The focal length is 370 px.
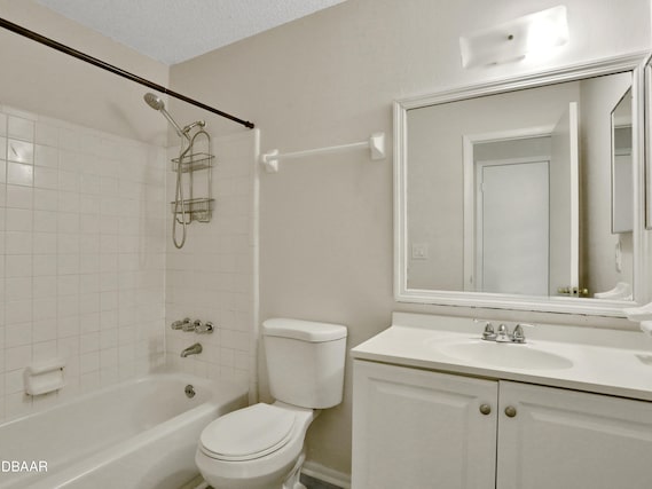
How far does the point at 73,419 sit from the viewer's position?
1887 millimetres

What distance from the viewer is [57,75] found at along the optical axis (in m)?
1.93

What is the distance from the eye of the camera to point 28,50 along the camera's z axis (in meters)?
1.81

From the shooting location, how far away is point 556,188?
4.79ft

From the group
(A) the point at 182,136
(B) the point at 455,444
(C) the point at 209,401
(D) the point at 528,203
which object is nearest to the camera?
(B) the point at 455,444

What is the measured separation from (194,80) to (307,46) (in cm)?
87

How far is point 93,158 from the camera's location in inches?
81.5

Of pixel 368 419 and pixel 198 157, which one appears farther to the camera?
pixel 198 157

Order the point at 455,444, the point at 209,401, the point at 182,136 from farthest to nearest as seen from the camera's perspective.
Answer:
the point at 182,136 → the point at 209,401 → the point at 455,444

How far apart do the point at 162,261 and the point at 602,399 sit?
93.2 inches

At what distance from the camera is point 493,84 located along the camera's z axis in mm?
1525

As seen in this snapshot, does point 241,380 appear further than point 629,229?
Yes

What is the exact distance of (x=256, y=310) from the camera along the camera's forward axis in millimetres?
2088

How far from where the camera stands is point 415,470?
3.94 ft

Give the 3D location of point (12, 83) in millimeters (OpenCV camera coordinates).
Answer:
(-1499, -772, 1742)

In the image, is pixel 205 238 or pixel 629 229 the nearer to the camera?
pixel 629 229

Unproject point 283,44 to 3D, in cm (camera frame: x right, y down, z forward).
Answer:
(-24, -111, 204)

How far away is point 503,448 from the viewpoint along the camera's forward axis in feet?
3.55

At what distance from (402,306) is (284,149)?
1.05 metres

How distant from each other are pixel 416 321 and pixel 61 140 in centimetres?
202

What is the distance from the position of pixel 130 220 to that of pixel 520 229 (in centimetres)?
214

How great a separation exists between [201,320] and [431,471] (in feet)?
5.25

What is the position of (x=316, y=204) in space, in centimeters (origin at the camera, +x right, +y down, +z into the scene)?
(-5, -21, 192)
